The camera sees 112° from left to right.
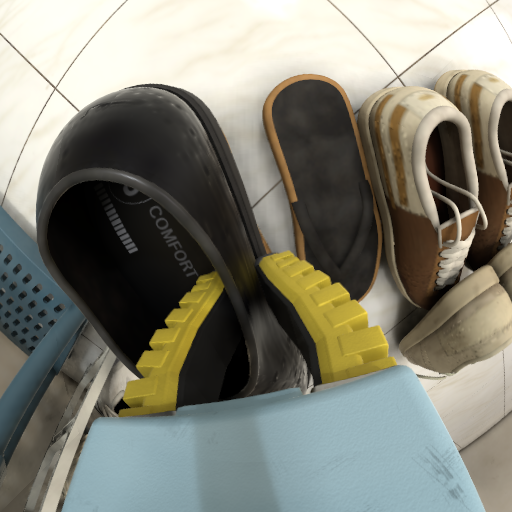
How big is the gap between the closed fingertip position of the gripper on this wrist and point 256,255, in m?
0.03

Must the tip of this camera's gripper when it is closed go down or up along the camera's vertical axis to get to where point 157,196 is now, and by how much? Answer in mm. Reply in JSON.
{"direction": "up", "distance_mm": 35}

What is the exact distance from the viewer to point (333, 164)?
24.2 cm

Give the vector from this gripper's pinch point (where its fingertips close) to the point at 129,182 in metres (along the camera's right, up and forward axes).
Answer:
(-0.037, 0.039, -0.067)

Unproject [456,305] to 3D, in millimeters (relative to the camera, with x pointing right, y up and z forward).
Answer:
(208, -51, 213)

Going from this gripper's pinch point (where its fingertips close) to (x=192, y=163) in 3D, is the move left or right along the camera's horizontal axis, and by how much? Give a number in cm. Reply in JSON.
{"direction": "left", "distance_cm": 2.1}

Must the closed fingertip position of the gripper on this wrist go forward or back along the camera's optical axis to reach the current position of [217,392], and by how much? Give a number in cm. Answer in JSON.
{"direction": "back", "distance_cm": 4.5}

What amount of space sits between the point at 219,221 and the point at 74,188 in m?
0.10

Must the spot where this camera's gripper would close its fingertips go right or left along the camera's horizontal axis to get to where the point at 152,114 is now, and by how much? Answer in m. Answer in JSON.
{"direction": "left", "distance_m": 0.037}

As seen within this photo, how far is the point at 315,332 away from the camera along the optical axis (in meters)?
0.08

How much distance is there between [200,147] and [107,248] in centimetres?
9.5

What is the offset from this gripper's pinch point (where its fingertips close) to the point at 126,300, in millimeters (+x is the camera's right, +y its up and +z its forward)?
(-81, -12, 14)

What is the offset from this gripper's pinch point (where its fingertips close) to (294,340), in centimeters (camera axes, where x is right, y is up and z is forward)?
(1.8, -1.9, -3.3)

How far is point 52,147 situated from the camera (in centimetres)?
8.2

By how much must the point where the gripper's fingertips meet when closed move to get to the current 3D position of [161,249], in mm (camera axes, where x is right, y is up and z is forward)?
(-55, 21, 12)

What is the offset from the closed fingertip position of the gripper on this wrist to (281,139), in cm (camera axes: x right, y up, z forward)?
(2.6, 12.5, 8.8)

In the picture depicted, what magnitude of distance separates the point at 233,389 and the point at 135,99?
0.24 metres

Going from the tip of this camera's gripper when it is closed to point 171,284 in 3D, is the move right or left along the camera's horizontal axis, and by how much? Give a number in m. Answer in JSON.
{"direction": "left", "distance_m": 0.054}

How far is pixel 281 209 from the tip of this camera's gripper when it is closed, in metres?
0.18

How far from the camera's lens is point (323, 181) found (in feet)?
0.82
